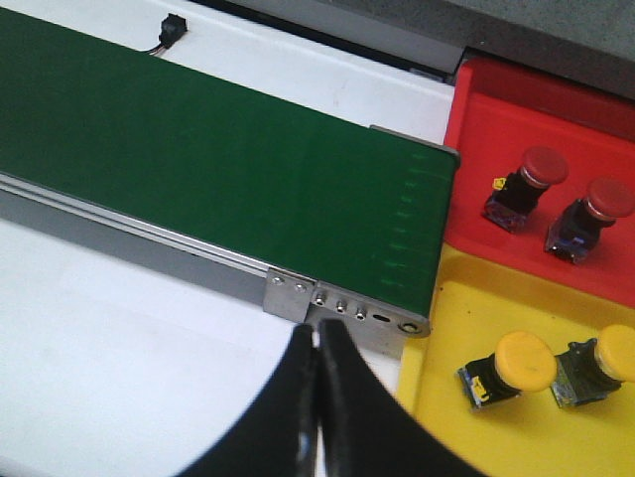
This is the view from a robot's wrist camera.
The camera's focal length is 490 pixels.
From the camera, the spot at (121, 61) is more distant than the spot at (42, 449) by 3.8 inches.
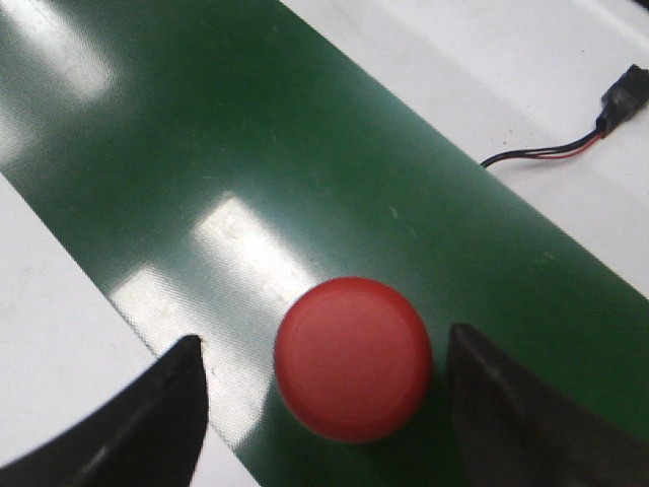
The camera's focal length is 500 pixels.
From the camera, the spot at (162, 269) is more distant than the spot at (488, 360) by 4.6 inches.
